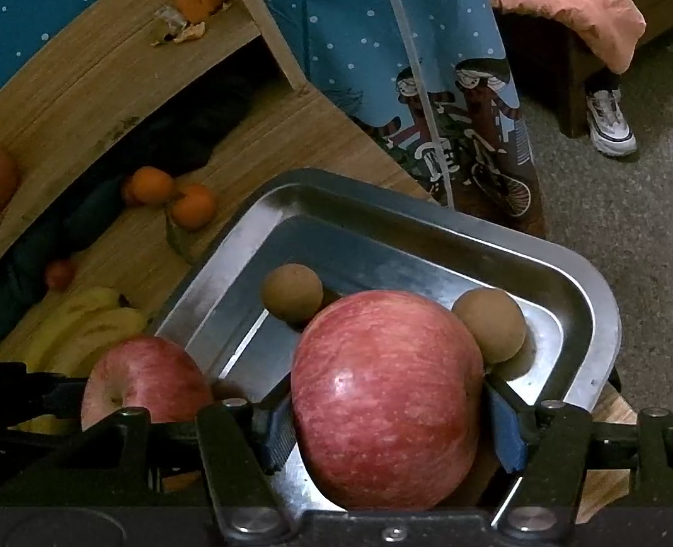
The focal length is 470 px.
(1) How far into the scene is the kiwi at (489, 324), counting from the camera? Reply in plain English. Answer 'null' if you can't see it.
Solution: Its depth is about 0.158 m.
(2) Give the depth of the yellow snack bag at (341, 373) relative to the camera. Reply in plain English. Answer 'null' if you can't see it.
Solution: null
